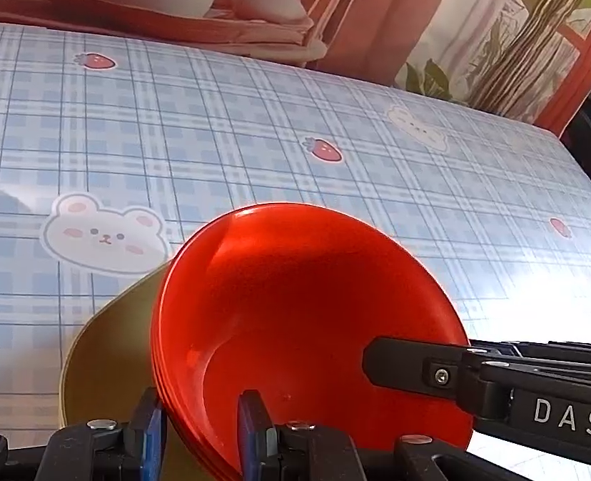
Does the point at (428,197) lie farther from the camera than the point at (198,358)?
yes
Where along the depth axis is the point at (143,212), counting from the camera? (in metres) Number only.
0.292
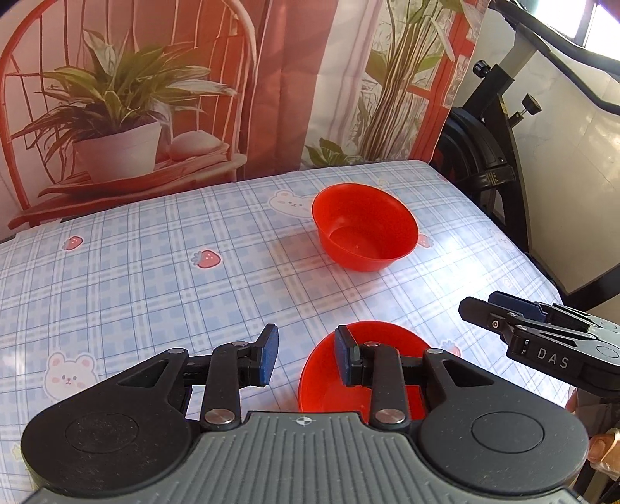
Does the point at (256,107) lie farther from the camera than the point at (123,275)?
yes
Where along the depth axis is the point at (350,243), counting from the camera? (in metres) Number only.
0.339
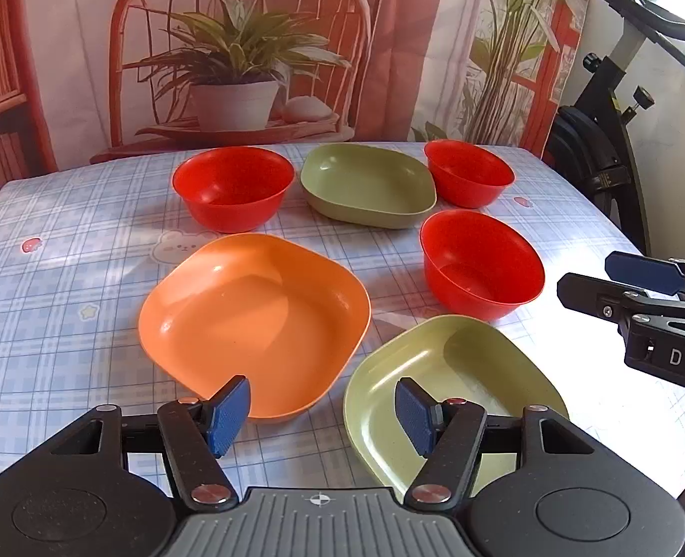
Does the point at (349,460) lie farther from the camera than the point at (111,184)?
no
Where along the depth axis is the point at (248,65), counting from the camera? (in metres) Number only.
0.503
